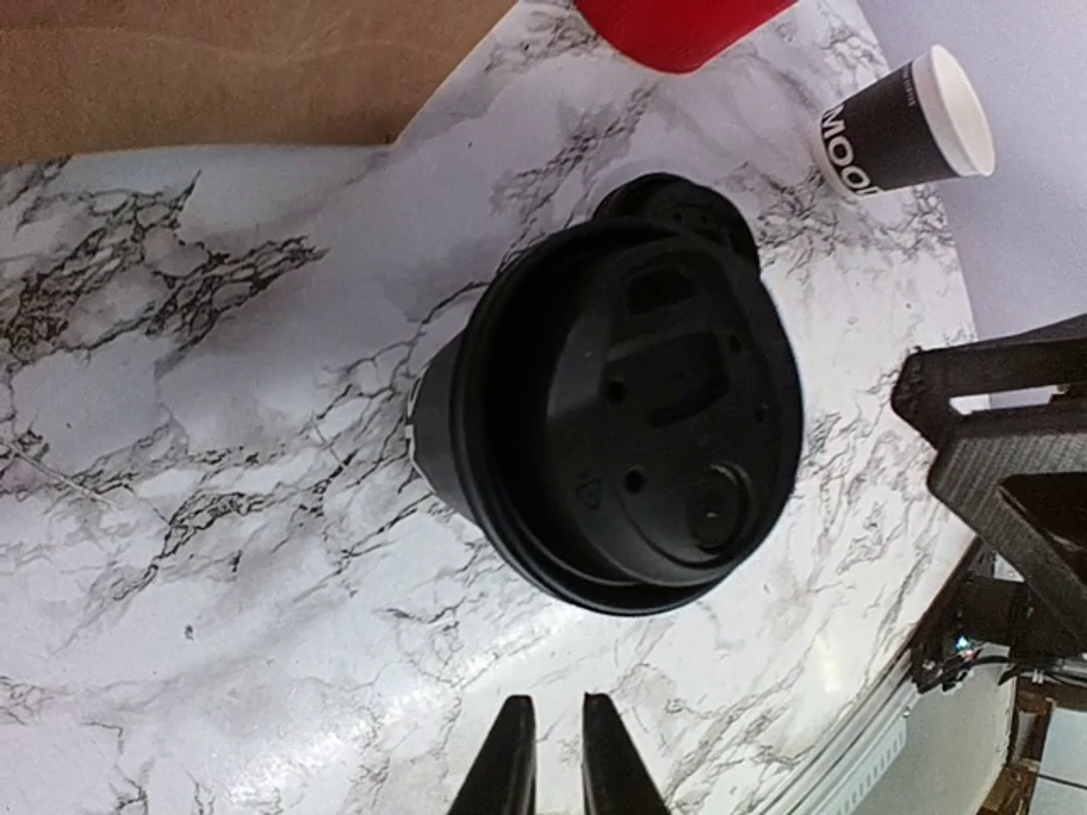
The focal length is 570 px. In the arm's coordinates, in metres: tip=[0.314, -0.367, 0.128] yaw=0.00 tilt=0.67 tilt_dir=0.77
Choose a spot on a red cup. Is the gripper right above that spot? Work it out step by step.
Red cup: pixel (670, 34)
Going straight down, the gripper lands at: (393, 572)
Gap right in the picture ≈ 0.125 m
Gap up in the picture ≈ 0.250 m
Picture right, in the arm's axes = (cos(yaw), sin(yaw)) = (cos(0.00), sin(0.00)) = (1.000, 0.000)
Picture up, in the arm's axes = (-sin(yaw), cos(yaw)) = (0.000, 1.000)
Move = gap right × picture right + gap up × picture up = 0.125 × (1.000, 0.000) + 0.250 × (0.000, 1.000) = (0.125, 0.250) m
Target = tip + move = (0.314, -0.367) + (0.125, 0.250) = (0.439, -0.117) m
Distance to move = √(0.125² + 0.250²) = 0.280 m
Lined up (within 0.02 m)? 0.280 ≥ 0.02, so no
